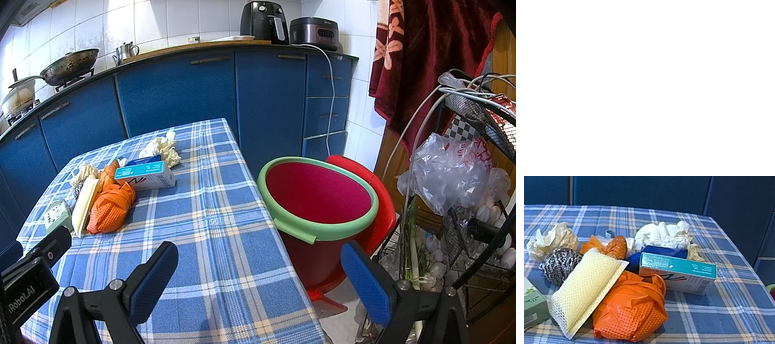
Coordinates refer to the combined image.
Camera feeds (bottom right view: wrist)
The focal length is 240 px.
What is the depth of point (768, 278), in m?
1.093
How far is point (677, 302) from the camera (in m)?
0.282
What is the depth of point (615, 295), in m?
0.228
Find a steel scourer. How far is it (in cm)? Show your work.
Position in the image: (559, 262)
Edges: (546, 279), (571, 248)
Apparent size = sqrt((571 - 546)^2 + (279 - 248)^2) = 40 px
True size: about 4.6 cm
Depth = focal length * true size / apparent size = 240 * 4.6 / 40 = 27.6 cm
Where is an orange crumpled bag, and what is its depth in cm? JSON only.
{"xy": [631, 311], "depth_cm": 21.2}
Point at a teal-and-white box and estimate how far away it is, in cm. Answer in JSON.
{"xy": [678, 274], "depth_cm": 26.1}
